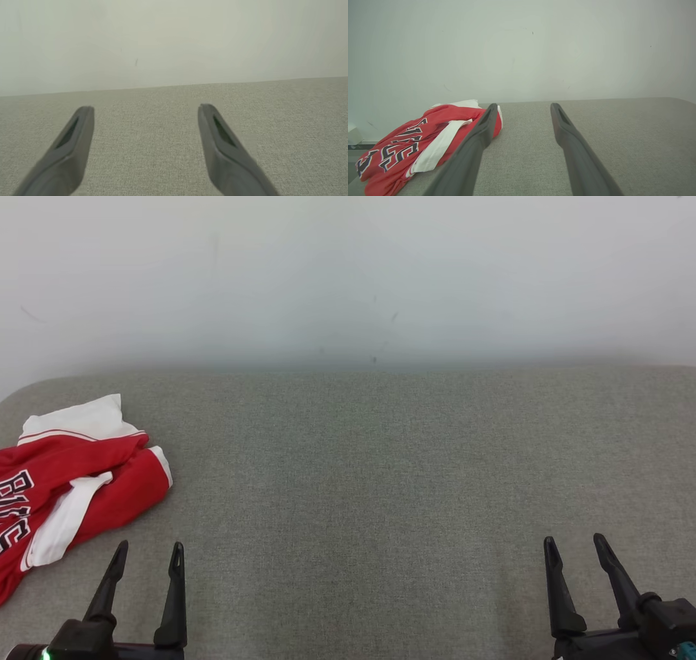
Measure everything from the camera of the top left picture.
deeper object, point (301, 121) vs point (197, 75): Point (197, 75).
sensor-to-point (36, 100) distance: 468 mm.
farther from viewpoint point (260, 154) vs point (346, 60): Point (346, 60).
